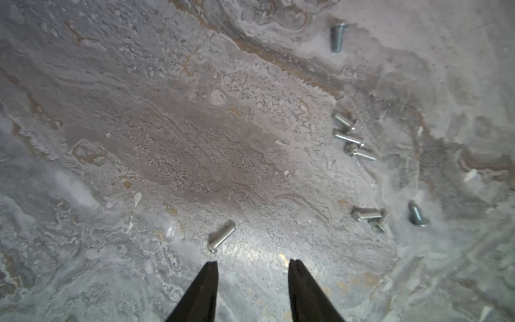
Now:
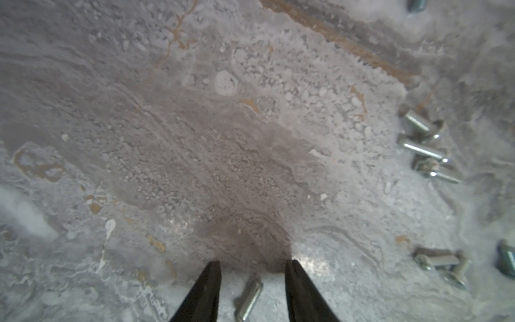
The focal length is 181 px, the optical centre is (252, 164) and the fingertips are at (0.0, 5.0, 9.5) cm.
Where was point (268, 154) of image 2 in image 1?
[247, 144]
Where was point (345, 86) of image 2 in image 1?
[296, 98]
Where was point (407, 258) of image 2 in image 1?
[347, 215]
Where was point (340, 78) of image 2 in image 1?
[292, 93]
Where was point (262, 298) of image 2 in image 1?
[246, 248]
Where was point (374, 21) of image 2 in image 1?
[311, 57]
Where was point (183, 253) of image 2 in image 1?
[190, 216]
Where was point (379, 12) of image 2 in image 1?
[314, 52]
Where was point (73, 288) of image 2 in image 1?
[109, 245]
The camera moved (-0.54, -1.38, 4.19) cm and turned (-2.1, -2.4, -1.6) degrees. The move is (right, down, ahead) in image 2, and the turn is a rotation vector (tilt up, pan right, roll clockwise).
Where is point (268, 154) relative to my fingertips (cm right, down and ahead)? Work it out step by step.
Match in image 1: (247, 144)
Lens distortion: small
Corrected for the turn = (247, 144) rotated by (2.1, 2.4, 1.6) degrees = (255, 137)
Disparity in y = 137 - 154 = -17 px
Pixels from centre = 137 - 164 = -27 px
Depth = (focal length * move down - pixels from centre * move ahead) / disparity = (181 * (-1.38) - (-27) * 4.19) / (-17) = (-249.78 - (-113.13)) / (-17) = -136.65 / (-17) = 8.0 cm
Right of the camera = (x - centre x) * depth / focal length = (268 - 252) * 8.0 / 181 = 0.7 cm
Down from the camera = (y - centre y) * depth / focal length = (154 - 164) * 8.0 / 181 = -0.4 cm
From the fingertips = (right, down, depth) - fingertips = (0.7, -0.4, 8.0) - (0.0, 5.0, 9.5) = (0.7, -5.4, -1.5) cm
Between the fingers? no
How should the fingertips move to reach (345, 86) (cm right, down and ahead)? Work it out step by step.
Match in image 1: (296, 98)
Lens distortion: small
Corrected for the turn = (296, 98) rotated by (2.1, 2.4, 1.6) degrees = (307, 91)
Disparity in x = 307 - 345 = -38 px
Pixels from centre = 307 - 252 = 55 px
Depth = (focal length * move right - pixels from centre * move ahead) / disparity = (181 * (-0.54) - 55 * 4.19) / (-38) = (-97.74 - 230.45) / (-38) = -328.19 / (-38) = 8.6 cm
Right of the camera ~ 4.4 cm
Down from the camera ~ -3.5 cm
From the fingertips = (right, down, depth) - fingertips = (4.4, -3.5, 8.6) - (0.0, 5.0, 9.5) = (4.4, -8.5, -0.9) cm
Between the fingers? no
